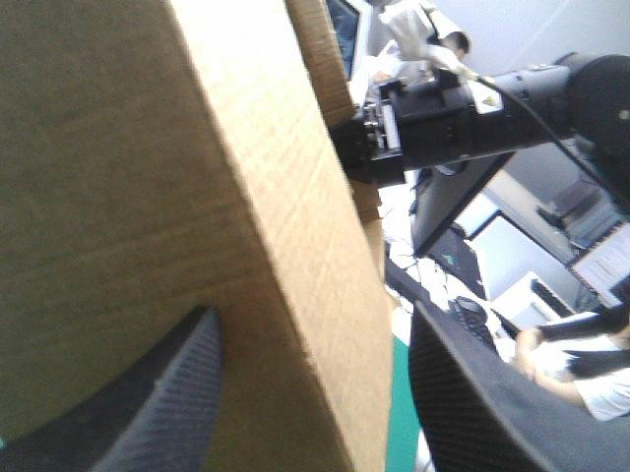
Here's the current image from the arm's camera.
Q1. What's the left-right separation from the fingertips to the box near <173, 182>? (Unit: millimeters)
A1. left 32

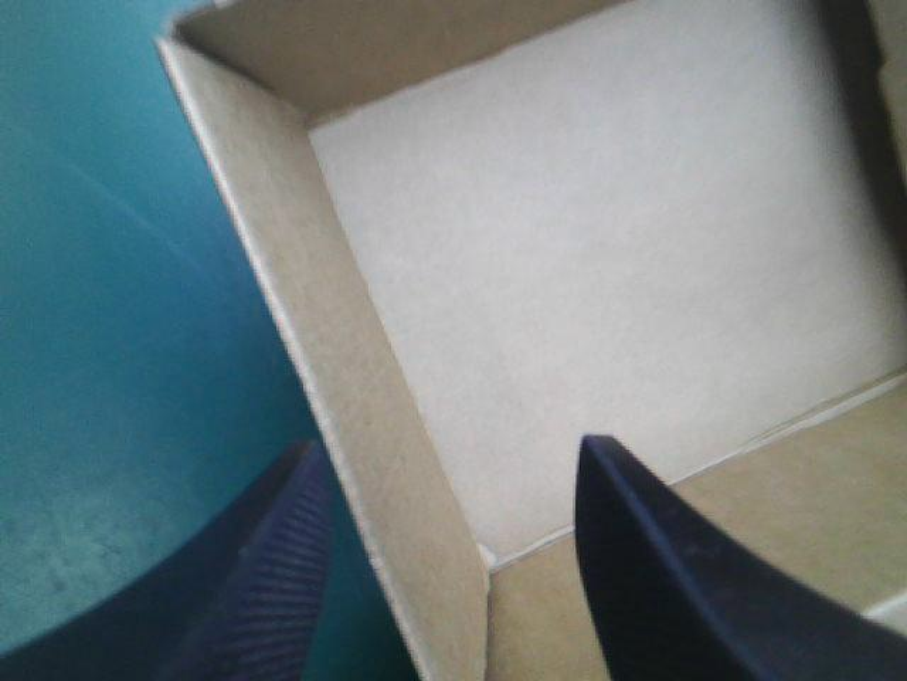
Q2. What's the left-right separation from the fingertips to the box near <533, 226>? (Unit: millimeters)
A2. right 32

